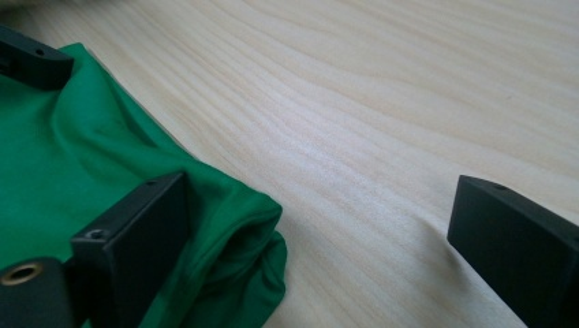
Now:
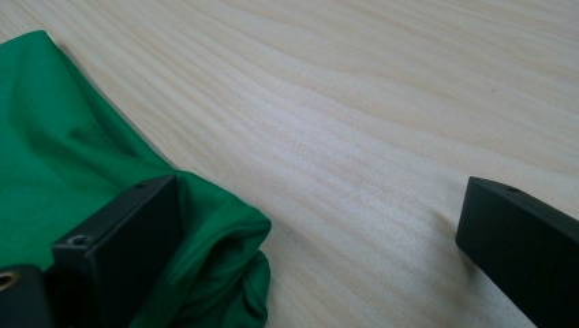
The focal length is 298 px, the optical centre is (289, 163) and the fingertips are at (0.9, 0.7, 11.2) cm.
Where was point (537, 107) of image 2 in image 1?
[551, 114]
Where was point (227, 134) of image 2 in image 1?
[254, 128]
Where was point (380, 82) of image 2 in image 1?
[399, 86]
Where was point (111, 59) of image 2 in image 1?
[150, 57]
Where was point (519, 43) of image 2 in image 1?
[537, 53]
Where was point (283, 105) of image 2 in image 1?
[307, 104]
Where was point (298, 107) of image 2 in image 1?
[321, 106]
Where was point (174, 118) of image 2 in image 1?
[206, 111]
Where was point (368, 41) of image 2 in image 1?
[389, 48]
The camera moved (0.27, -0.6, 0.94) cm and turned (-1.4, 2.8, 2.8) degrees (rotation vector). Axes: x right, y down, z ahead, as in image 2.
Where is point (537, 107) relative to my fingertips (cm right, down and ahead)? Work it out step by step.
Match in image 1: (551, 114)
Lens distortion: small
Without the rotation = (551, 114) rotated by (1.4, -2.8, -2.8) degrees = (525, 97)
Parallax in x = 525 − 537 = -12 px
Pixels from centre = 525 − 289 = 236 px
Depth = (focal length × move right − pixels from centre × move ahead) / parallax = (298 × 0.27 − 236 × 0.94) / (-12) = (80.46 − 221.84) / (-12) = -141.38 / (-12) = 11.8 cm
Right of the camera = (x − centre x) × depth / focal length = (537 − 289) × 11.8 / 298 = 9.8 cm
Down from the camera = (y − centre y) × depth / focal length = (107 − 163) × 11.8 / 298 = -2.2 cm
Offset = (right, down, depth) − fingertips = (9.8, -2.2, 11.8) − (0.9, 0.7, 11.2) = (8.9, -2.9, 0.6) cm
Between the fingers? no
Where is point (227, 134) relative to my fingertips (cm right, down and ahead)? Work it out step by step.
Match in image 1: (254, 128)
Lens distortion: small
Without the rotation = (254, 128) rotated by (1.4, -2.8, -2.8) degrees = (237, 122)
Parallax in y = 122 − 134 = -12 px
Pixels from centre = 122 − 163 = -41 px
Depth = (focal length × move down − pixels from centre × move ahead) / parallax = (298 × (-0.6) − (-41) × 0.94) / (-12) = (-178.8 − (-38.54)) / (-12) = -140.26 / (-12) = 11.7 cm
Right of the camera = (x − centre x) × depth / focal length = (227 − 289) × 11.7 / 298 = -2.4 cm
Down from the camera = (y − centre y) × depth / focal length = (134 − 163) × 11.7 / 298 = -1.1 cm
Offset = (right, down, depth) − fingertips = (-2.4, -1.1, 11.7) − (0.9, 0.7, 11.2) = (-3.3, -1.8, 0.5) cm
Between the fingers? maybe
